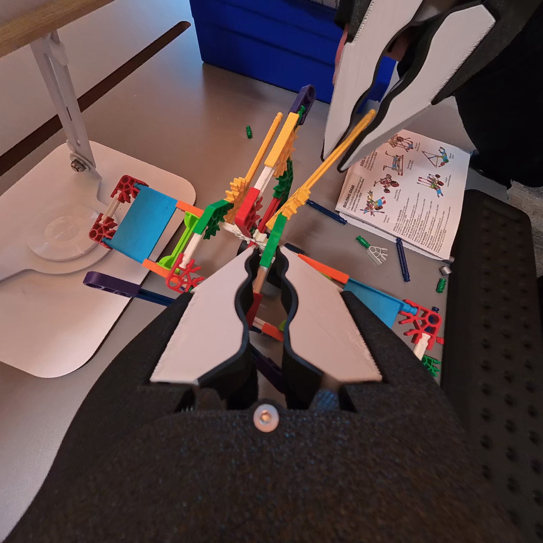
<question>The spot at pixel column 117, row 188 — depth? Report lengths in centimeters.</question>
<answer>19.2 centimeters</answer>
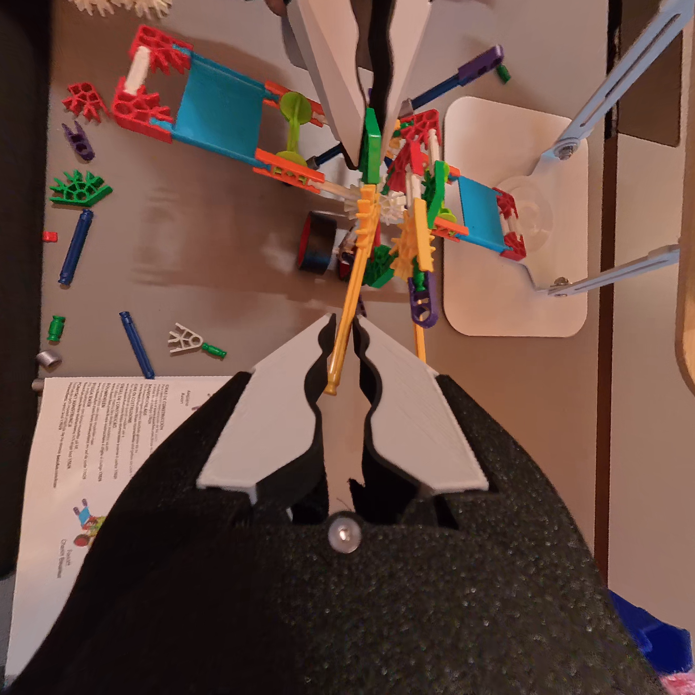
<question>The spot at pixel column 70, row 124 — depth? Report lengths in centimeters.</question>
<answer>20.7 centimeters</answer>
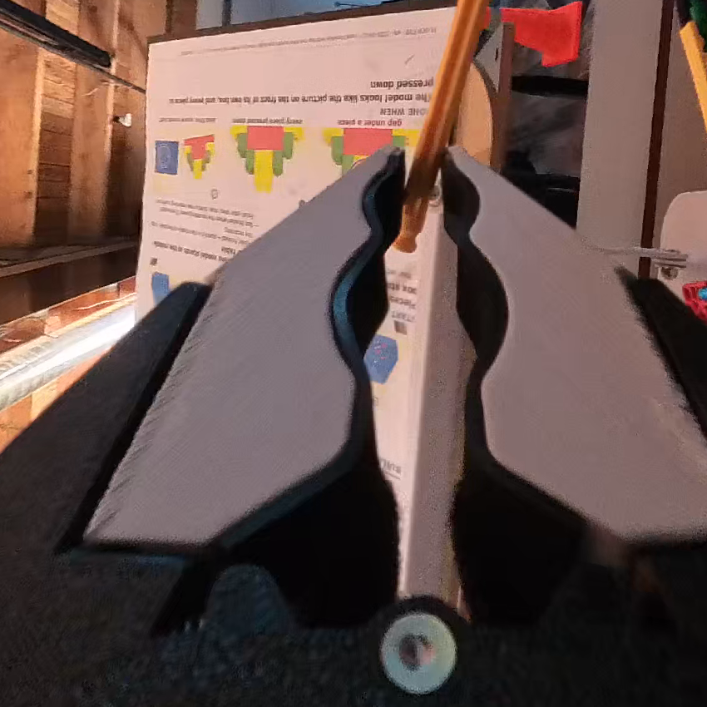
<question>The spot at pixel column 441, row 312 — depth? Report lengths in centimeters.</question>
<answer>30.3 centimeters</answer>
